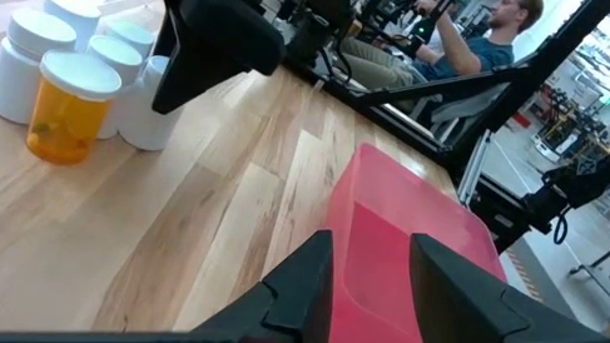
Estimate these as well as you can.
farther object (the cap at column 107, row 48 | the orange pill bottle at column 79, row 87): The cap.
